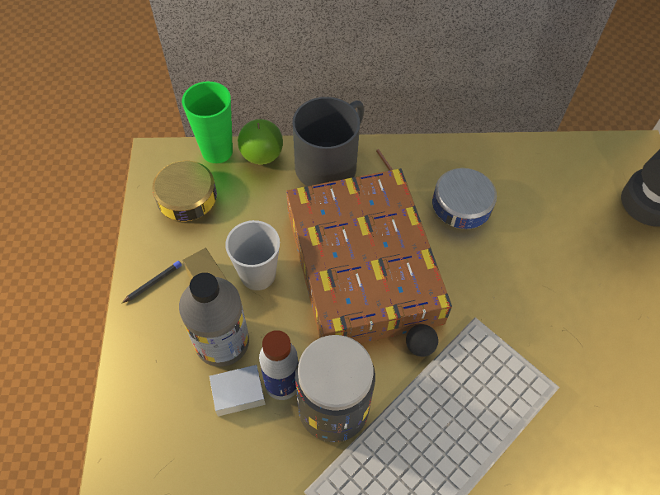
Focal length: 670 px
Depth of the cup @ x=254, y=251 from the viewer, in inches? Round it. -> roughly 35 inches
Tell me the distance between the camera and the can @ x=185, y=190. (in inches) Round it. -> roughly 36 inches
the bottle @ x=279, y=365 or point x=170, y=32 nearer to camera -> the bottle @ x=279, y=365
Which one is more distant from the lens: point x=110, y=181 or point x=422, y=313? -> point x=110, y=181
